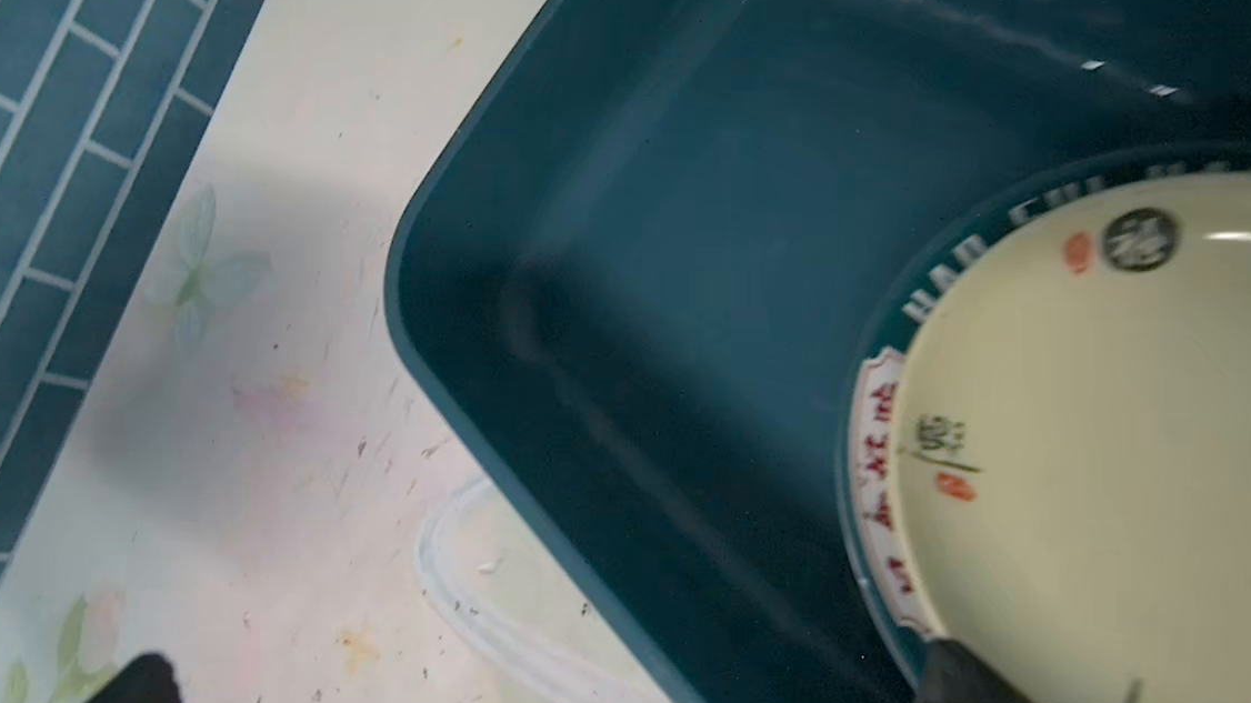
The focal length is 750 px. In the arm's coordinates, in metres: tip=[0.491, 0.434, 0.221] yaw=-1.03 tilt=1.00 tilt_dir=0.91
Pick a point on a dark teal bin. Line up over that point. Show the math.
Dark teal bin: pixel (877, 7)
Where the gripper would land: (815, 651)
Offset right in the image ≈ 0.058 m
Offset up in the image ≈ 0.219 m
Image right, in the arm's axes = (cos(yaw), sin(yaw)) = (cos(-1.03), sin(-1.03)) = (0.515, -0.857)
Image up, in the arm's axes = (-sin(yaw), cos(yaw)) = (0.857, 0.515)
Move = offset right × image right + offset up × image up = 0.058 × (0.515, -0.857) + 0.219 × (0.857, 0.515) = (0.218, 0.063) m
New position = tip + move = (0.491, 0.434) + (0.218, 0.063) = (0.709, 0.497) m
Distance to move = √(0.218² + 0.063²) = 0.227 m
Lined up to begin with (within 0.02 m)? 0.227 ≥ 0.02, so no
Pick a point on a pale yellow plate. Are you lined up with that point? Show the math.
Pale yellow plate: pixel (1240, 400)
Where the gripper would land: (815, 651)
Offset right in the image ≈ 0.120 m
Offset up in the image ≈ 0.058 m
Image right, in the arm's axes = (cos(yaw), sin(yaw)) = (cos(-1.03), sin(-1.03)) = (0.515, -0.857)
Image up, in the arm's axes = (-sin(yaw), cos(yaw)) = (0.857, 0.515)
Move = offset right × image right + offset up × image up = 0.120 × (0.515, -0.857) + 0.058 × (0.857, 0.515) = (0.112, -0.073) m
New position = tip + move = (0.491, 0.434) + (0.112, -0.073) = (0.603, 0.361) m
Distance to move = √(0.112² + (-0.073)²) = 0.134 m
Lined up (within 0.02 m)? 0.134 ≥ 0.02, so no
